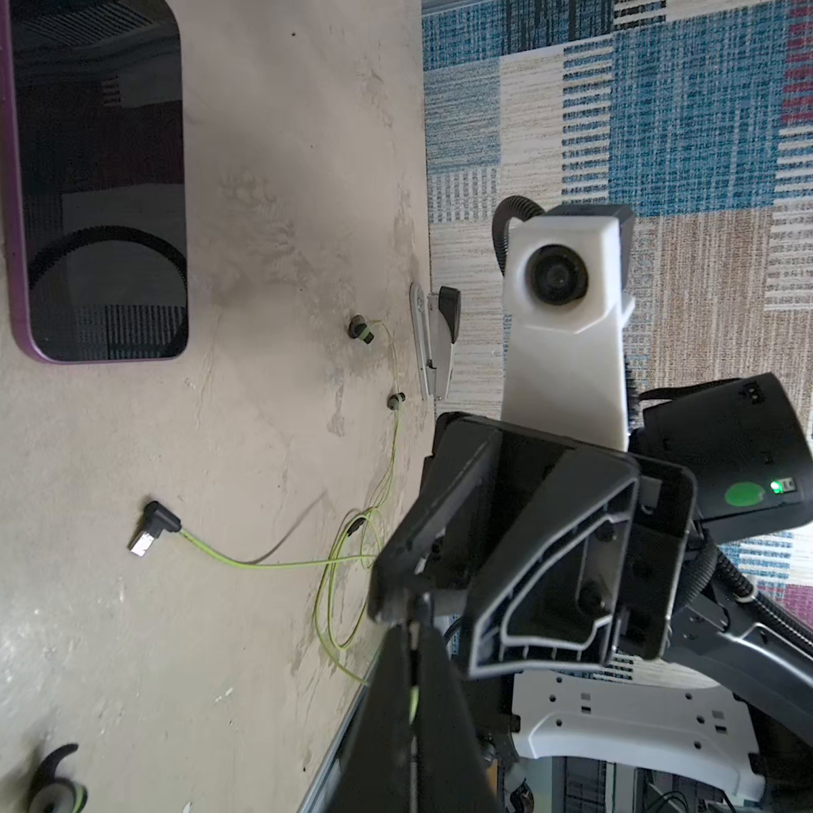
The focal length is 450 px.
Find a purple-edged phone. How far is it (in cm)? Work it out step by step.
Pixel: (87, 57)
Opposite edges: (3, 182), (184, 175)
Span in the image = √((184 - 3)² + (182 - 175)²) = 181 px
Physical span ≈ 7.2 cm
Depth = focal length · physical span / span in the image = 450 · 7.2 / 181 = 17.9 cm
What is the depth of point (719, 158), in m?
0.537
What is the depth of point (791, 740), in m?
0.330
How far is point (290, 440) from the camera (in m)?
0.307
